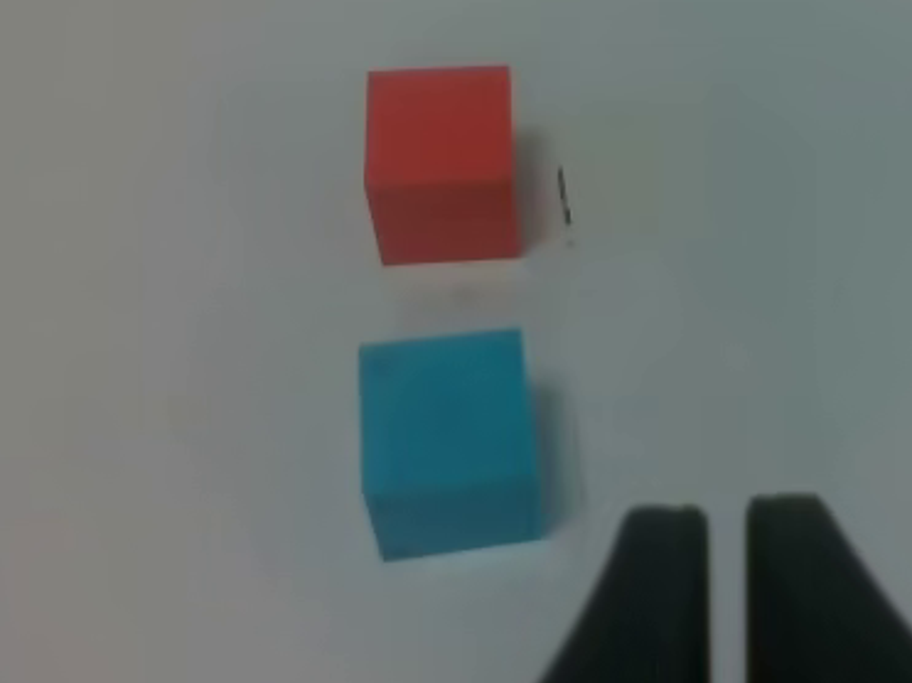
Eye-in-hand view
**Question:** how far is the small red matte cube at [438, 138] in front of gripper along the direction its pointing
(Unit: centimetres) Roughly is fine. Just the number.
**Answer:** 27

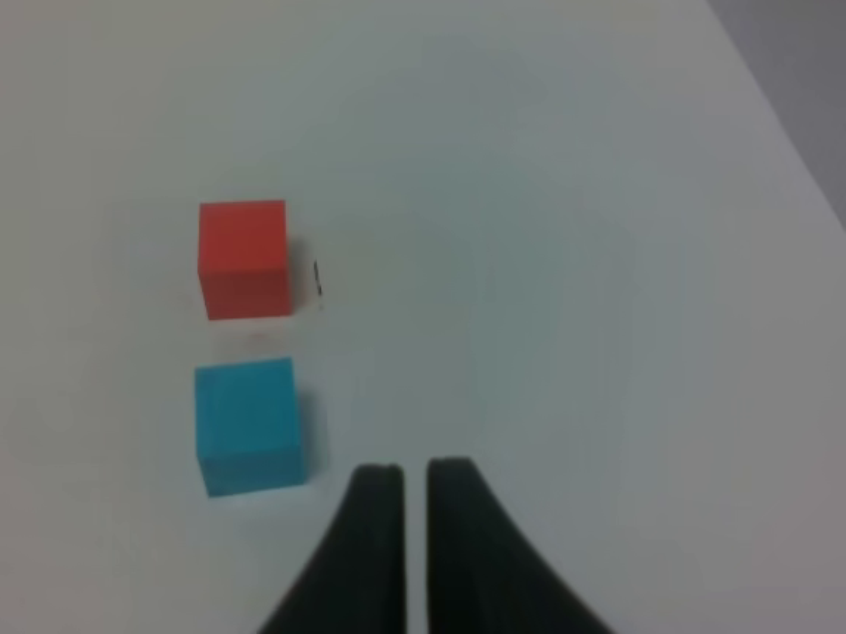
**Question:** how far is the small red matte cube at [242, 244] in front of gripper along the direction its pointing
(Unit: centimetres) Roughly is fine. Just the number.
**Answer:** 27

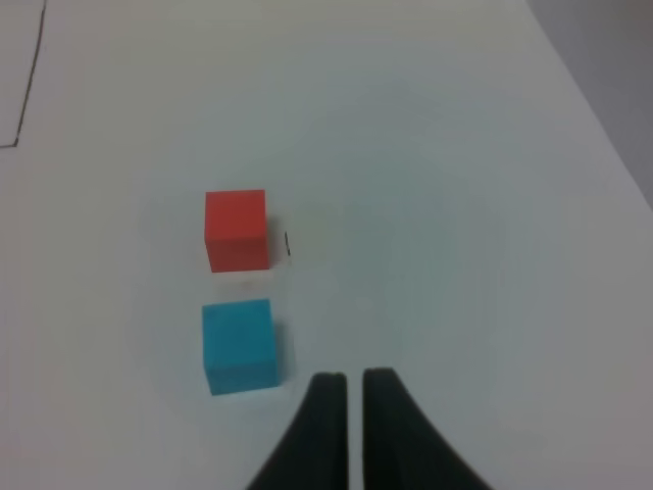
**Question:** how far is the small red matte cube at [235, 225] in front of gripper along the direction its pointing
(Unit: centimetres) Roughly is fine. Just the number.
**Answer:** 27

